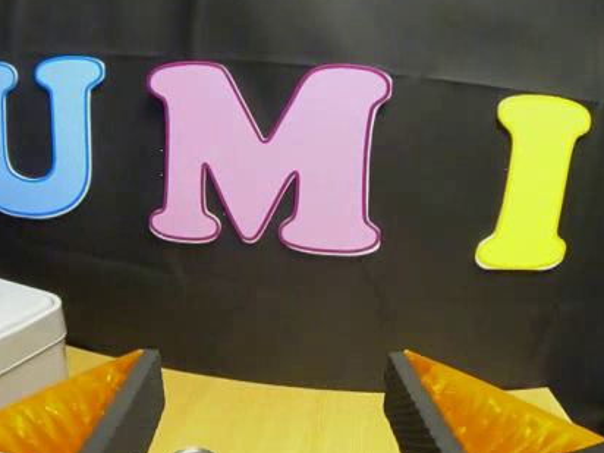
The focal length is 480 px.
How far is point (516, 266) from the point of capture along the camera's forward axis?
27.65 inches

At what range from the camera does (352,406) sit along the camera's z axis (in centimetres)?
77.5

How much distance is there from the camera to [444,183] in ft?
2.200

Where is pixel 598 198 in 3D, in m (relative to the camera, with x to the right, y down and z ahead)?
(0.500, -0.035, 0.674)

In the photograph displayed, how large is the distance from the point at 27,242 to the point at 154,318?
283mm

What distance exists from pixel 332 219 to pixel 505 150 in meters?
0.291

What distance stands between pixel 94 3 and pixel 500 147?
0.698 m

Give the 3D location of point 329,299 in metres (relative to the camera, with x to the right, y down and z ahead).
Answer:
(0.044, 0.134, 0.744)

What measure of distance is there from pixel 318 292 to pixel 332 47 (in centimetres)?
42.6

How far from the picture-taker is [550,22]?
61.6cm

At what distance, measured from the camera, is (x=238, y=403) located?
762mm

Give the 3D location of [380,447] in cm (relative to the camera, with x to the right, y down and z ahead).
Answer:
(12.9, 39.9, 66.0)

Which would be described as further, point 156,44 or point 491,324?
point 491,324

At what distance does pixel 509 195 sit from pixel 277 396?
54.7 cm

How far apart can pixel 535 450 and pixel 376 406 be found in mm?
761

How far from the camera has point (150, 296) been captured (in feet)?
2.533

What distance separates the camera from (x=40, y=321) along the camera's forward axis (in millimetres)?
435

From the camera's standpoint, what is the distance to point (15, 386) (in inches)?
15.89

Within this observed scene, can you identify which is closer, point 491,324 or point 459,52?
point 459,52

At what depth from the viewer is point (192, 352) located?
81.2 cm
